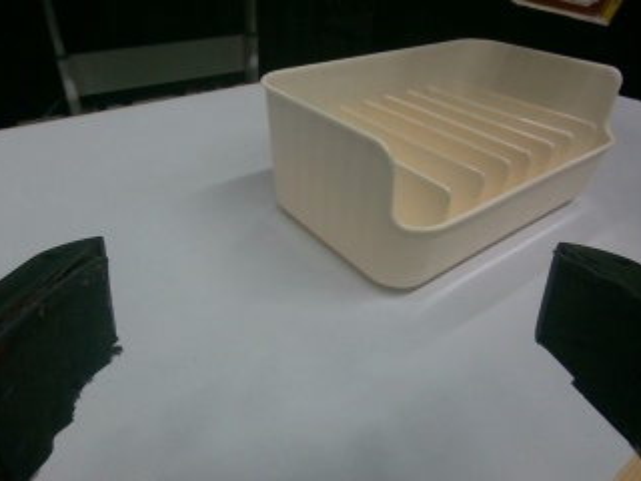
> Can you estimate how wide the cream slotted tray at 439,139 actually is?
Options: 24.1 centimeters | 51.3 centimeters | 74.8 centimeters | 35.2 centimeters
24.1 centimeters
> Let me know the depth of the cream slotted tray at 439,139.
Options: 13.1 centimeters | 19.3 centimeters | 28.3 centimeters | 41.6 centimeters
28.3 centimeters
